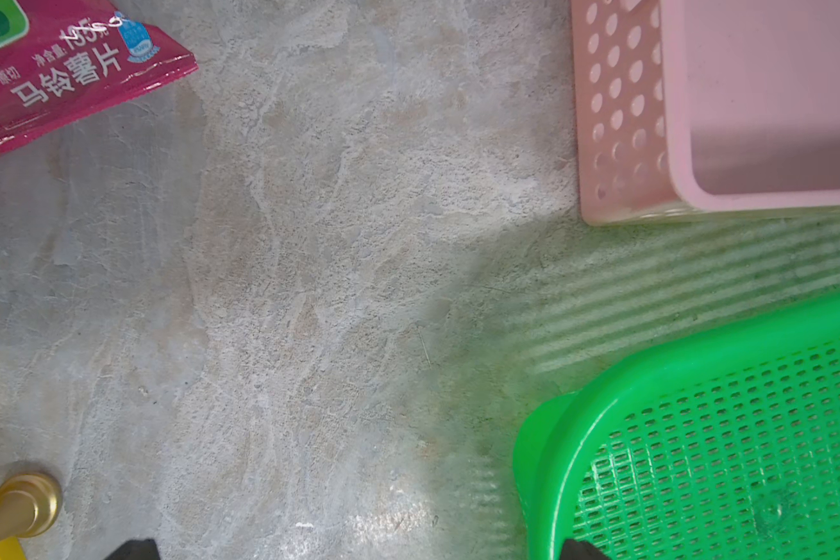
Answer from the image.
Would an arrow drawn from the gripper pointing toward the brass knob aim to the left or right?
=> left
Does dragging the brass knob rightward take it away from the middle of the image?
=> no
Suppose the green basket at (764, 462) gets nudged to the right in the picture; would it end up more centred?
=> no
